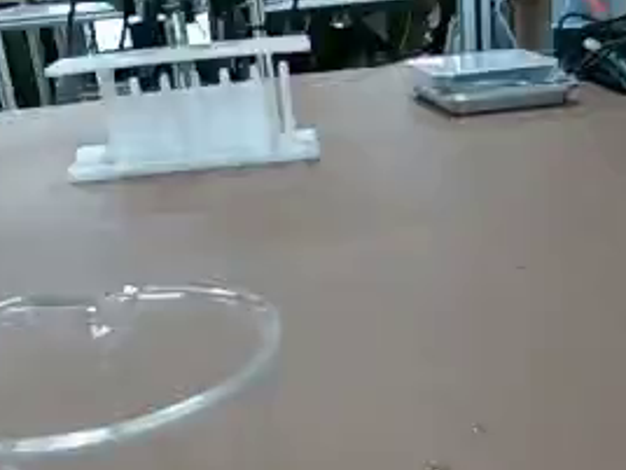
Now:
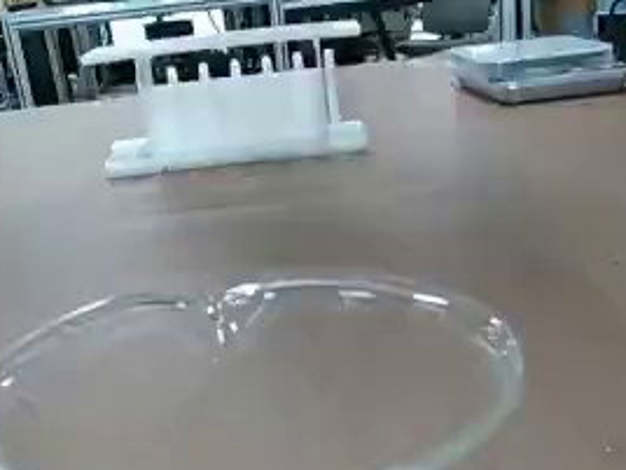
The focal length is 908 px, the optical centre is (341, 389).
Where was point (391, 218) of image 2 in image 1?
[328, 224]
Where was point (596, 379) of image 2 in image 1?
[478, 371]
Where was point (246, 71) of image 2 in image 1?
[206, 81]
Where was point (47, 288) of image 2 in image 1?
[7, 286]
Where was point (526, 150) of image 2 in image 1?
[464, 161]
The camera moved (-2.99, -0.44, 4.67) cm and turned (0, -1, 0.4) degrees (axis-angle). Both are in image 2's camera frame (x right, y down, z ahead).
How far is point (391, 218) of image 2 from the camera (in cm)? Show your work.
In image 1: (328, 224)
Lens distortion: small
Corrected for the turn = (328, 224) rotated by (0, 1, -0.4) degrees = (343, 224)
Shift in x = 343 - 391 = -48 px
Pixels from centre = 343 - 341 = 2 px
Depth = (focal length × move right - pixels from centre × move ahead) / shift = (908 × (-2.99) - 2 × 4.67) / (-48) = (-2714.92 - 9.34) / (-48) = -2724.26 / (-48) = 56.8 cm
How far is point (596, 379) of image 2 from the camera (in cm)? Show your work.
In image 1: (478, 371)
Lens distortion: small
Corrected for the turn = (478, 371) rotated by (0, 1, -0.4) degrees = (494, 370)
Shift in x = 494 - 596 = -102 px
Pixels from centre = 494 - 341 = 153 px
Depth = (focal length × move right - pixels from centre × move ahead) / shift = (908 × (-2.99) - 153 × 4.67) / (-102) = (-2714.92 - 714.51) / (-102) = -3429.43 / (-102) = 33.6 cm
